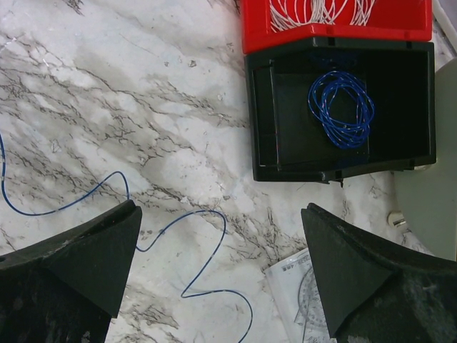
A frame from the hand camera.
Identify whether the blue coil at column 345, row 135 is left or right of the gripper in the image.
=> right
Let me know the depth of the blue coil at column 345, row 135. A rough figure will do.
=> about 32 cm
